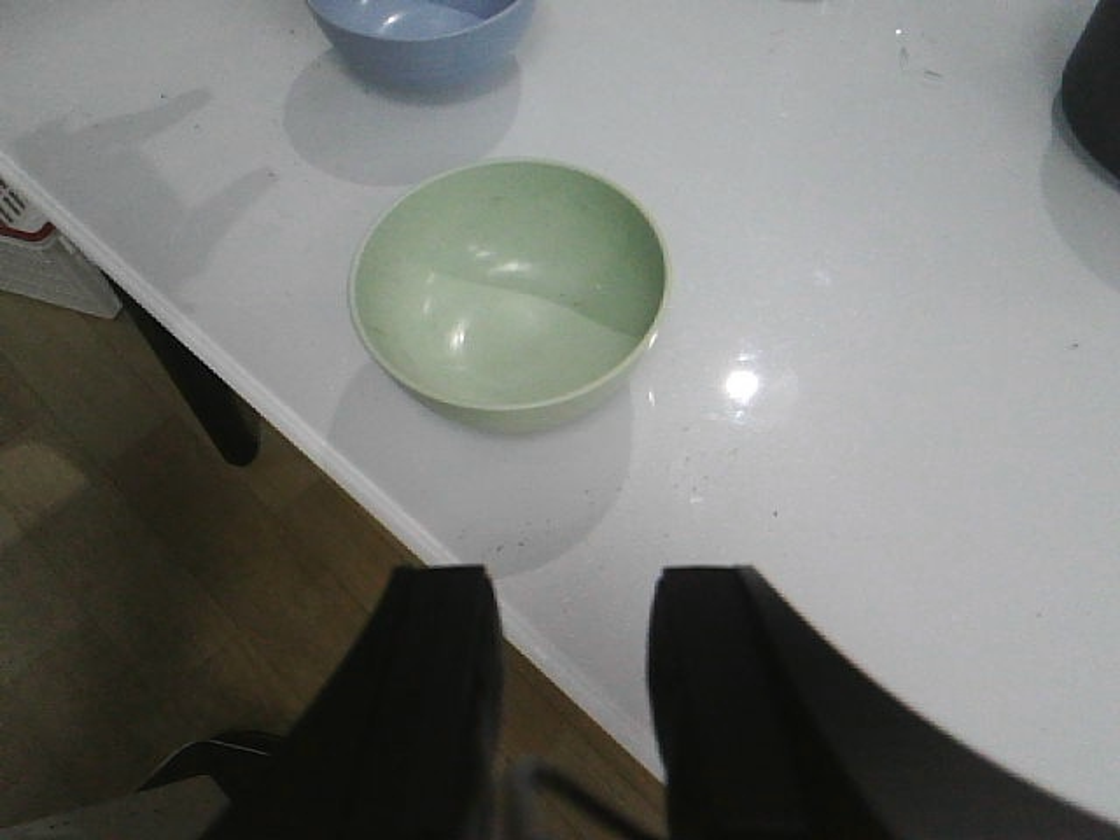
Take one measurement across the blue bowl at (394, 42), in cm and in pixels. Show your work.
True size: about 9.8 cm
Edges: (333, 43), (517, 43)
Size in pixels = 517 - 333 = 184 px
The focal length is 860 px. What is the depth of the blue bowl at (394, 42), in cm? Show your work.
Distance = focal length * true size / size in pixels = 860 * 9.8 / 184 = 45.8 cm
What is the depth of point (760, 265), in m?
0.431
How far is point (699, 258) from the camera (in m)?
0.434
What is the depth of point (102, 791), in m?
1.067
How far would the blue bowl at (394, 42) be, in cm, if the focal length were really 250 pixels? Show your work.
Distance = focal length * true size / size in pixels = 250 * 9.8 / 184 = 13.3 cm
